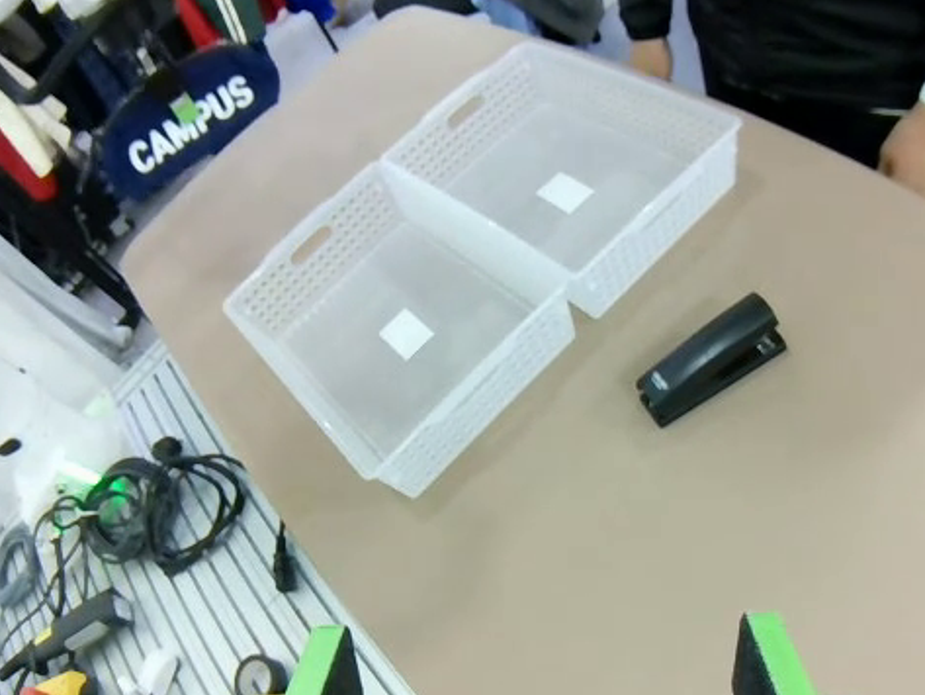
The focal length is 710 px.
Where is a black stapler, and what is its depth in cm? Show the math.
Position in the image: (738, 341)
Endpoints: (643, 404), (775, 316)
Span in the image = √((775 − 643)² + (404 − 316)²) = 159 px
Real span ≈ 11.6 cm
Depth = focal length × real span ÷ span in the image = 710 × 11.6 ÷ 159 = 51.8 cm
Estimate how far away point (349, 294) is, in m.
0.69
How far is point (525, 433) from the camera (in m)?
0.56
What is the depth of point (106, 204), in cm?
255.4
